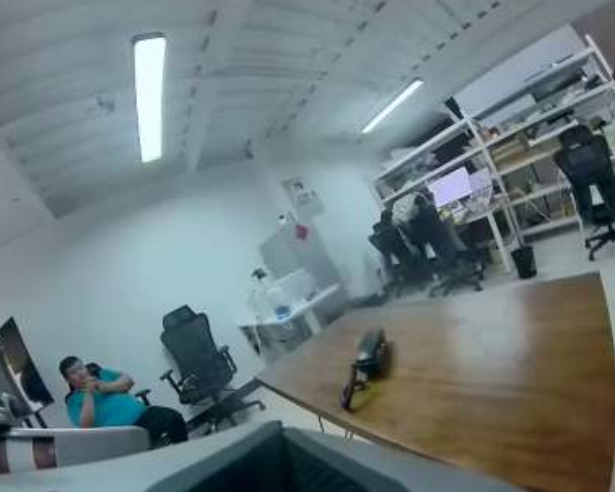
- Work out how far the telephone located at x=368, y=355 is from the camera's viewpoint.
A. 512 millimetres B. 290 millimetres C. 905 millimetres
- A
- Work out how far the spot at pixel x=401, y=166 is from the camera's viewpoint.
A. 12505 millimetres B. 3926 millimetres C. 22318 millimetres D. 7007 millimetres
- B
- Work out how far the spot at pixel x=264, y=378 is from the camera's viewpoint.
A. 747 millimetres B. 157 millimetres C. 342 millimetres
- A
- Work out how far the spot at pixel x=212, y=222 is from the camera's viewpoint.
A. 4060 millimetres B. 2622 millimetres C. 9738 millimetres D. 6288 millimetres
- B
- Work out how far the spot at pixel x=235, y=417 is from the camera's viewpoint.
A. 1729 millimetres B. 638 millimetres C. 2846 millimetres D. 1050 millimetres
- A
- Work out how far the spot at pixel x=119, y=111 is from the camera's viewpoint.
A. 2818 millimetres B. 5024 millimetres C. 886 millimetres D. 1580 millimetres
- D
